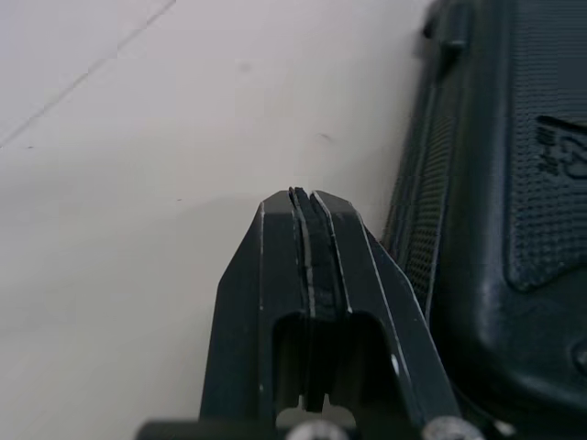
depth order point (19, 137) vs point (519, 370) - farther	Point (19, 137).
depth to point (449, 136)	106 mm.
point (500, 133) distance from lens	97 mm.
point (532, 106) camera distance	104 mm.
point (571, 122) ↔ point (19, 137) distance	206 mm.
